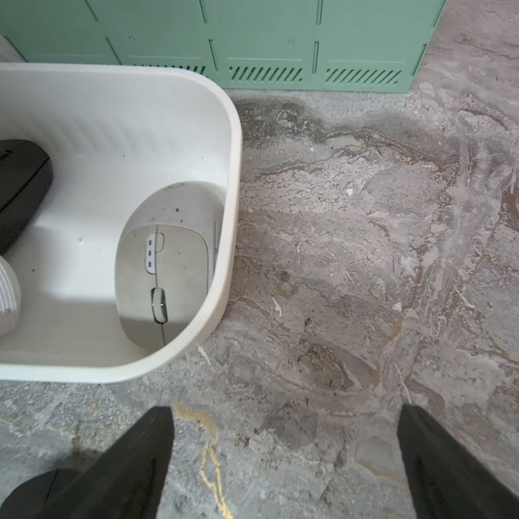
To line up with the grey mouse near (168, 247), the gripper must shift left.
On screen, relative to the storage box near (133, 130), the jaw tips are lower.
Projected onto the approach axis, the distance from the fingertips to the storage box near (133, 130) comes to 17.2 cm.
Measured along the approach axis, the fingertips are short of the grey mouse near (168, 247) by 8.9 cm.
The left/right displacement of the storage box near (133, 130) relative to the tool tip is 12.3 cm left.
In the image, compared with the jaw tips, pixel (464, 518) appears lower.
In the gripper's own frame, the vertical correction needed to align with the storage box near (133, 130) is 6.9 cm up.
